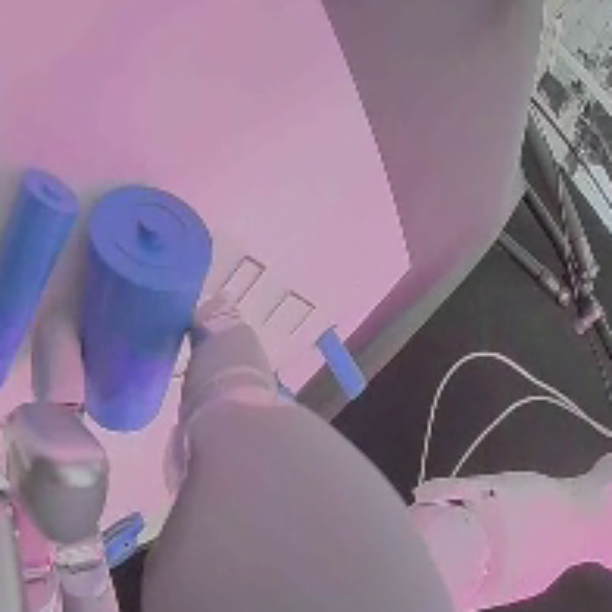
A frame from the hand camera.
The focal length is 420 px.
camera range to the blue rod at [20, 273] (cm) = 8
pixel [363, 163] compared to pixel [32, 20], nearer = pixel [32, 20]
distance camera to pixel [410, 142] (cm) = 25
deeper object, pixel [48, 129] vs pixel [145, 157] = pixel [145, 157]
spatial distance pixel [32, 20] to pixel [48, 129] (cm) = 2
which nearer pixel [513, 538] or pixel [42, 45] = pixel [42, 45]
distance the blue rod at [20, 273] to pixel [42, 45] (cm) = 4
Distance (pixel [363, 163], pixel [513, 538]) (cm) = 38
